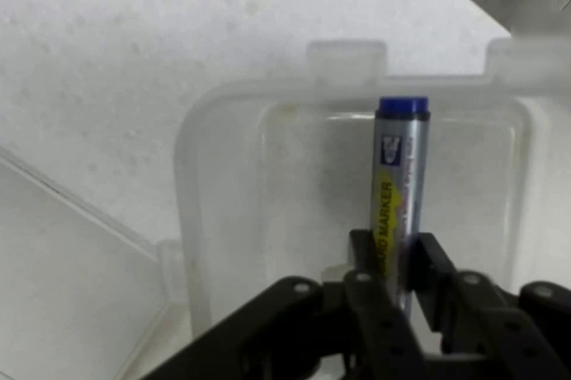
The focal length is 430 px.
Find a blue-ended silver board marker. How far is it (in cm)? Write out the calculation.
Pixel: (401, 115)
Endpoints: (371, 201), (420, 205)
Size in the image = √((420 - 371)² + (205 - 201)²) = 49 px
True size ≈ 1.7 cm
Distance = focal length × true size / size in the image = 430 × 1.7 / 49 = 14.9 cm
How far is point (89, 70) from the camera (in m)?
0.17
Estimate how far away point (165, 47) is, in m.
0.17
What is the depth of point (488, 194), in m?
0.17
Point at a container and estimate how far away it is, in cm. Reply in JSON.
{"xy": [558, 184], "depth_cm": 17.2}
